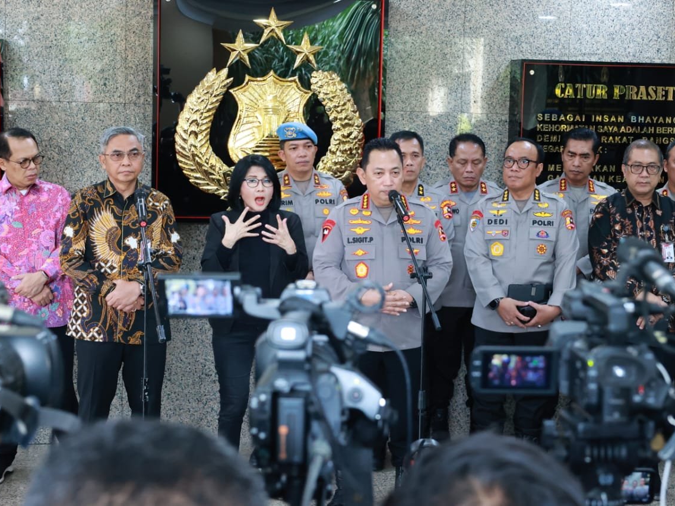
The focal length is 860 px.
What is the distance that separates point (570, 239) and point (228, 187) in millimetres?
1744

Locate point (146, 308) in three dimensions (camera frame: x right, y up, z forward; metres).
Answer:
(-0.84, -0.25, 3.81)

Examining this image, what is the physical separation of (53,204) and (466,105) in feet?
7.54

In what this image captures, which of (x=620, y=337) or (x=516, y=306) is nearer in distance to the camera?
(x=620, y=337)

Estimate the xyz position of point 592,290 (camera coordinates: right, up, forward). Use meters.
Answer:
(0.56, -0.08, 1.87)

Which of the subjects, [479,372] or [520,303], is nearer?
[479,372]

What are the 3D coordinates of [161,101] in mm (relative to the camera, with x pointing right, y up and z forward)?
(-938, 809, 4600)

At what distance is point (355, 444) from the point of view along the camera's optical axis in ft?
5.92

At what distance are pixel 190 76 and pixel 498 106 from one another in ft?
5.68

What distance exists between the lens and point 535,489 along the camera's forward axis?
0.77 metres

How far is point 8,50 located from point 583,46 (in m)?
3.18

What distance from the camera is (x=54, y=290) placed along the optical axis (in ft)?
13.7

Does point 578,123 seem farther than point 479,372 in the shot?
Yes

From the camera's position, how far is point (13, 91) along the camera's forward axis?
463 centimetres

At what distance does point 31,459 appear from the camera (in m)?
4.42

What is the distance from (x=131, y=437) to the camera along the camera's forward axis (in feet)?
2.49

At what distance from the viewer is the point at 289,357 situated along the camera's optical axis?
1637 millimetres

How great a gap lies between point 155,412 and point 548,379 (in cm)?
252

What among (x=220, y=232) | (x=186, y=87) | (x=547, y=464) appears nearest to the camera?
(x=547, y=464)

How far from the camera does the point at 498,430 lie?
4.13 meters

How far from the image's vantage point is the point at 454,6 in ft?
15.9

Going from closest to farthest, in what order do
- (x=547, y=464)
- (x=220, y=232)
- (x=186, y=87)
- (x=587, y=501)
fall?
(x=547, y=464) < (x=587, y=501) < (x=220, y=232) < (x=186, y=87)

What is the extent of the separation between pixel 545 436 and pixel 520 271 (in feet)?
7.61
